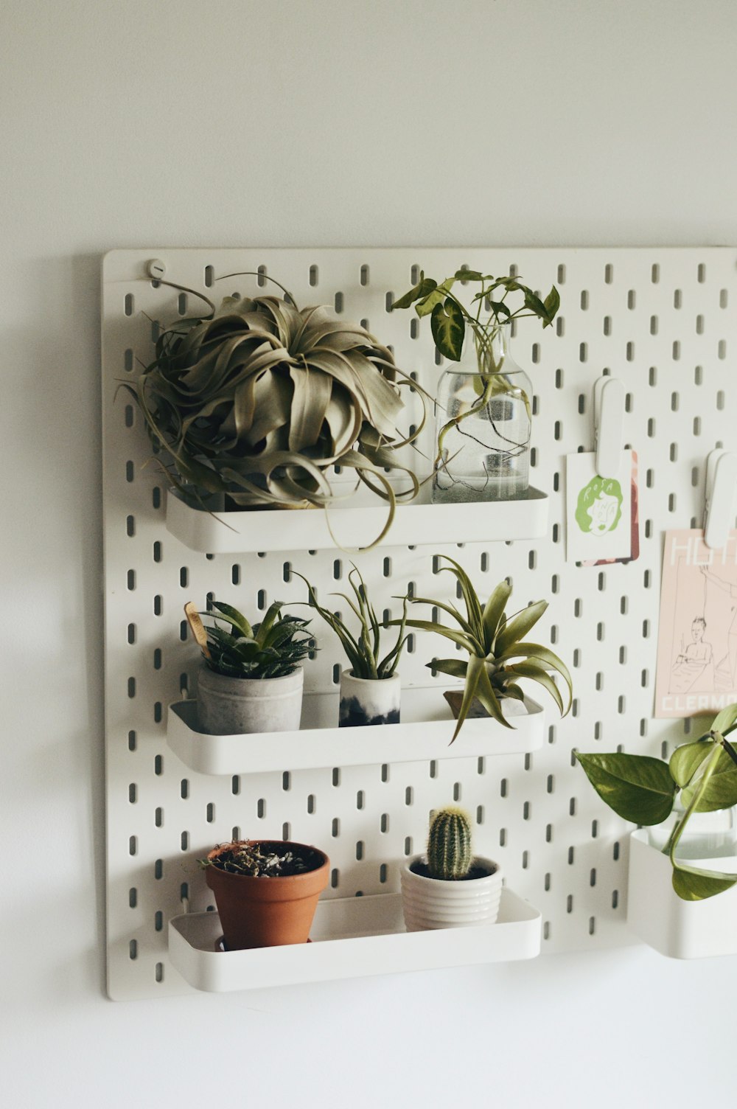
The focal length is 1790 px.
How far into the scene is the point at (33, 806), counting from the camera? It's roughly 4.5ft from the lens.
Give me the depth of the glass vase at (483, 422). I'd say 4.4ft.
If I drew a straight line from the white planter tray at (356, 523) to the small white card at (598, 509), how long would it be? They're about 0.9ft apart.
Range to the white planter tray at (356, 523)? About 4.2ft from the camera.
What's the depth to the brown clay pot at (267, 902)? The camera is 4.2ft from the brown clay pot at (267, 902).
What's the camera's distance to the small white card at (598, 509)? About 4.7ft from the camera.
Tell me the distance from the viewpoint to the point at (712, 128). The camera is 4.8ft from the point at (712, 128).
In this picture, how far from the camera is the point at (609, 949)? It's 5.0ft away.
